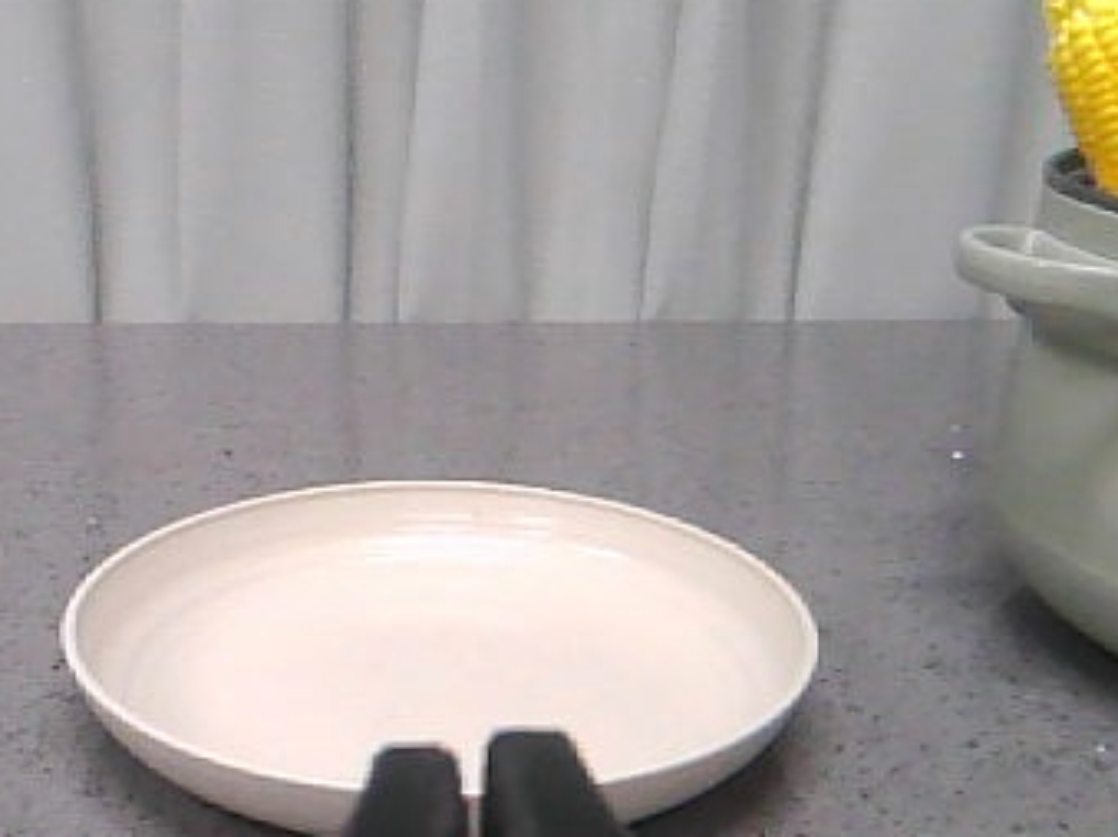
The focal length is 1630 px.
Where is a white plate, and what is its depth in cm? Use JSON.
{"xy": [275, 637], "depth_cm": 46.4}
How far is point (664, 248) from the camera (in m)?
0.87
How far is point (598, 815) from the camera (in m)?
0.10
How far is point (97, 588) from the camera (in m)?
0.45
